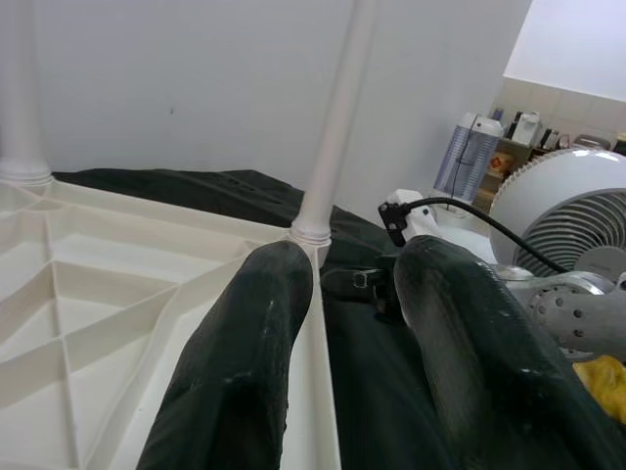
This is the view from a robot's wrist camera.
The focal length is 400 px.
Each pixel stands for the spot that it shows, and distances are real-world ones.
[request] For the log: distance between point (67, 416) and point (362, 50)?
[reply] 0.414 meters
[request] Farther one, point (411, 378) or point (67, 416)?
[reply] Point (411, 378)
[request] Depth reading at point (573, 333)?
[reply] 0.276 meters
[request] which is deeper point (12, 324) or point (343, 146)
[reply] Point (343, 146)
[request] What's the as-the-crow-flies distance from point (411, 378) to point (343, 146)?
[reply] 0.261 meters
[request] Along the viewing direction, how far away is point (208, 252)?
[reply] 0.440 meters
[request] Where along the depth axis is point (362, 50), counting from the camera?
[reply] 0.426 meters
